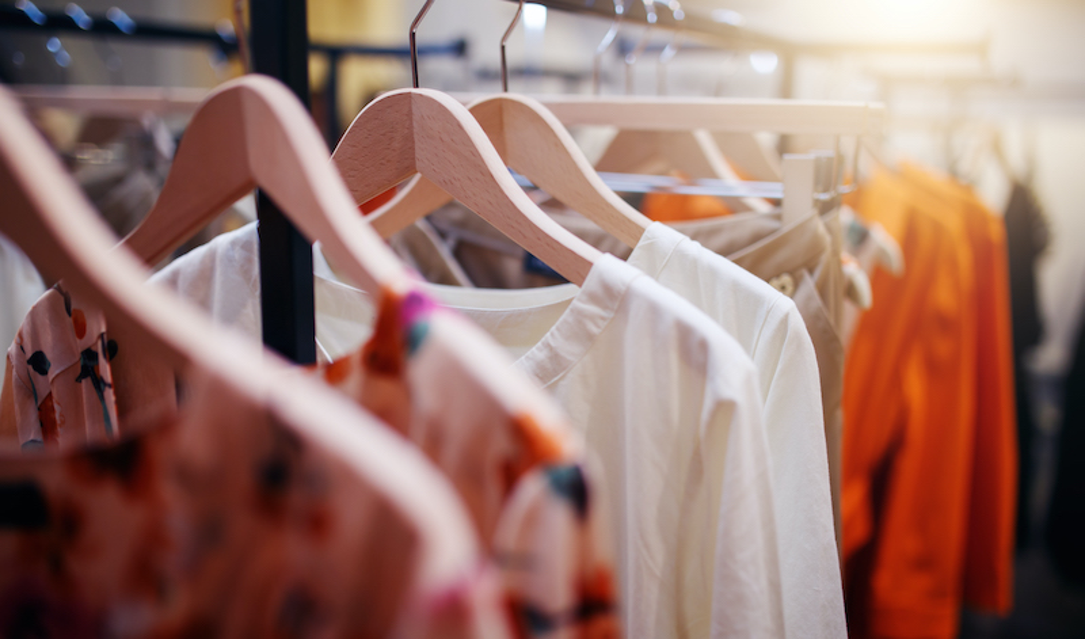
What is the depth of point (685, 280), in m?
0.578
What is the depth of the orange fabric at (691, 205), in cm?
96.5
